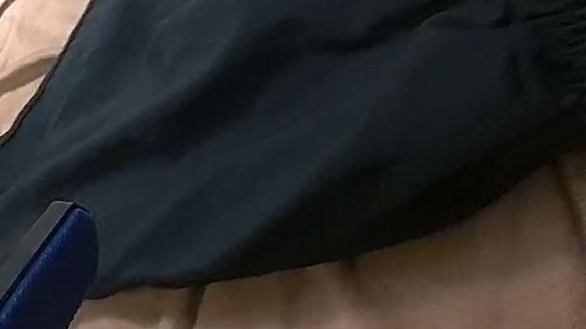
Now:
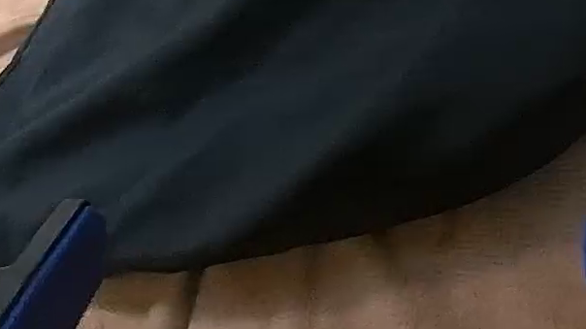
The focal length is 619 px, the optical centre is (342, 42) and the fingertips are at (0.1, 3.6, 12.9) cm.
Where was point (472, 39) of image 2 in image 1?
[408, 104]
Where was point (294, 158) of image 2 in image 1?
[269, 196]
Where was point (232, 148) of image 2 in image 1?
[221, 184]
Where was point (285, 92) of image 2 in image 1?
[264, 138]
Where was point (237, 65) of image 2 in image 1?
[226, 111]
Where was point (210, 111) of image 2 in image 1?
[204, 150]
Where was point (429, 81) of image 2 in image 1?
[379, 139]
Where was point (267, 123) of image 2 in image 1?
[249, 164]
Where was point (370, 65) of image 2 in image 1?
[331, 119]
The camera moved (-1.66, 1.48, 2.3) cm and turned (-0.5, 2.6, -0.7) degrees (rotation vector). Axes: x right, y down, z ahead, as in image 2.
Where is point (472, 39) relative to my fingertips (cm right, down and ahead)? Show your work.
Same point in image 1: (408, 104)
Lens distortion: small
Corrected for the turn = (408, 104) rotated by (0.5, -2.6, 0.7) degrees = (379, 99)
Disparity in x = 379 - 472 = -93 px
Pixels from centre = 379 - 342 = 37 px
Depth = (focal length * move right - pixels from centre * move ahead) / disparity = (619 * (-1.66) - 37 * 2.3) / (-93) = (-1027.54 - 85.1) / (-93) = -1112.64 / (-93) = 12.0 cm
Right of the camera = (x - centre x) * depth / focal length = (472 - 342) * 12.0 / 619 = 2.5 cm
Down from the camera = (y - centre y) * depth / focal length = (39 - 42) * 12.0 / 619 = -0.1 cm
From the fingertips = (right, down, depth) - fingertips = (2.5, -0.1, 12.0) - (0.1, 3.6, 12.9) = (2.4, -3.7, -0.9) cm
If I closed now, would that point be between the fingertips? no
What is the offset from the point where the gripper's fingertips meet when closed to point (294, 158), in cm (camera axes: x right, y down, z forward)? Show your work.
Same point in image 1: (269, 196)
Lens distortion: small
Corrected for the turn = (269, 196) rotated by (0.5, -2.6, 0.7) degrees = (239, 190)
Disparity in x = 239 - 294 = -55 px
Pixels from centre = 239 - 342 = -103 px
Depth = (focal length * move right - pixels from centre * move ahead) / disparity = (619 * (-1.66) - (-103) * 2.3) / (-55) = (-1027.54 - (-236.9)) / (-55) = -790.64 / (-55) = 14.4 cm
Right of the camera = (x - centre x) * depth / focal length = (294 - 342) * 14.4 / 619 = -1.1 cm
Down from the camera = (y - centre y) * depth / focal length = (158 - 42) * 14.4 / 619 = 2.7 cm
From the fingertips = (right, down, depth) - fingertips = (-1.1, 2.7, 14.4) - (0.1, 3.6, 12.9) = (-1.2, -0.9, 1.5) cm
If I closed now, would that point be between the fingertips? no
